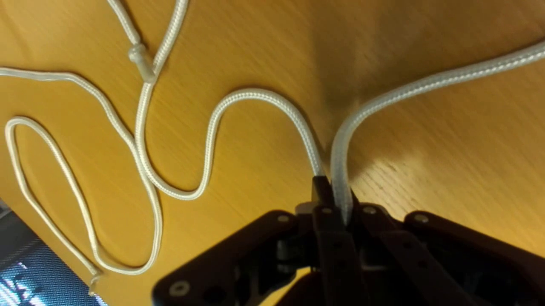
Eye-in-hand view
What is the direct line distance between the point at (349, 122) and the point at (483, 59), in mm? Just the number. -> 60
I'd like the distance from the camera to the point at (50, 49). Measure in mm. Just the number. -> 240
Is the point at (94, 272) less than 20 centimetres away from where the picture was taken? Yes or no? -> No
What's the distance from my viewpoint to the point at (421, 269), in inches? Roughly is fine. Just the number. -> 3
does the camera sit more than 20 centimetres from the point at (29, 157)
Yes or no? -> Yes
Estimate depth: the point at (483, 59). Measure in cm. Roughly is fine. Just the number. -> 13
